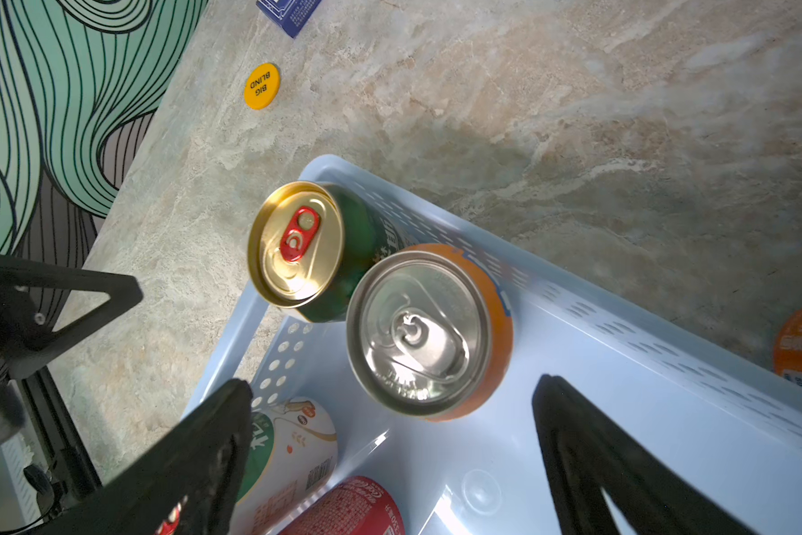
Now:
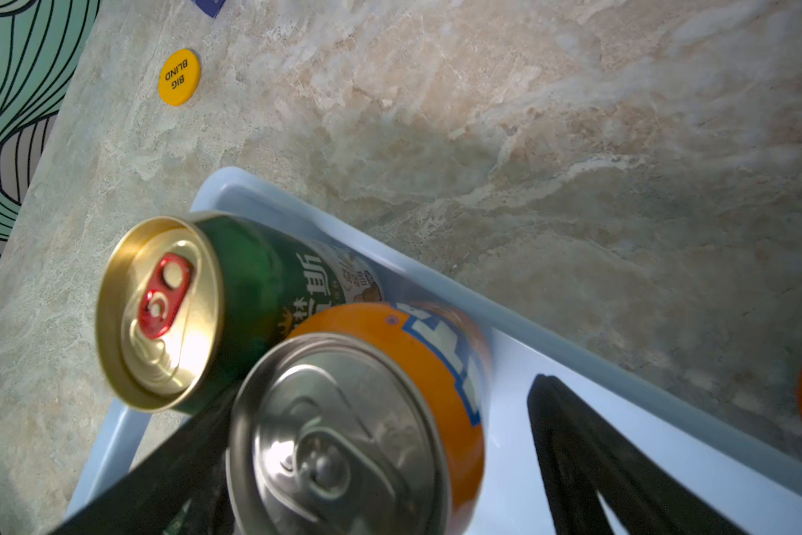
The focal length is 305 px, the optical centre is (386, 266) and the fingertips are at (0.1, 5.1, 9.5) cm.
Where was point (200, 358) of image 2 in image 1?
[325, 274]
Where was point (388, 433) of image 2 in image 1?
[453, 313]
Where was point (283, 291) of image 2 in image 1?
[375, 240]
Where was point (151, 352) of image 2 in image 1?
[288, 271]
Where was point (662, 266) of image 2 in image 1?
[666, 251]
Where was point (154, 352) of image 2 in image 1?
[290, 272]
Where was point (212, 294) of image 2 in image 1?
[338, 232]
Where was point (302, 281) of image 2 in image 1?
[384, 236]
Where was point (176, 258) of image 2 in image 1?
[309, 210]
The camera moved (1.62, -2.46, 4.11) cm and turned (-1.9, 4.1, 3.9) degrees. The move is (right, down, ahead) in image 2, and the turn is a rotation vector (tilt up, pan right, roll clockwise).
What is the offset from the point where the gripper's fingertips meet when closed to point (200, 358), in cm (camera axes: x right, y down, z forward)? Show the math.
Match in image 1: (325, 274)
Lens distortion: small
Without the rotation = (325, 274) rotated by (1.9, -4.1, -3.9) degrees = (302, 269)
Parallax in x = 302 - 200 = 102 px
Pixels from centre = 302 - 386 = -84 px
Depth = (focal length × move right - pixels from centre × move ahead) / parallax = (305 × 1.62 - (-84) × 4.11) / 102 = (494.1 - (-345.24)) / 102 = 839.34 / 102 = 8.2 cm
Right of the camera ≈ -5.0 cm
Down from the camera ≈ 2.3 cm
Offset = (right, down, depth) - fingertips = (-5.0, 2.3, 8.2) - (0.1, 5.1, 9.5) = (-5.1, -2.8, -1.3) cm
Between the fingers? no
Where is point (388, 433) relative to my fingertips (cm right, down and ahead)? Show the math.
Match in image 1: (453, 313)
Lens distortion: small
Without the rotation = (453, 313) rotated by (1.9, -4.1, -3.9) degrees = (433, 298)
Parallax in y = 298 - 433 = -135 px
Pixels from centre = 298 - 266 = 32 px
Depth = (focal length × move down - pixels from centre × move ahead) / parallax = (305 × (-2.46) - 32 × 4.11) / (-135) = (-750.3 - 131.52) / (-135) = -881.82 / (-135) = 6.5 cm
Right of the camera ≈ 0.0 cm
Down from the camera ≈ 3.4 cm
Offset = (right, down, depth) - fingertips = (0.0, 3.4, 6.5) - (0.1, 5.1, 9.5) = (-0.1, -1.7, -3.0) cm
Between the fingers? no
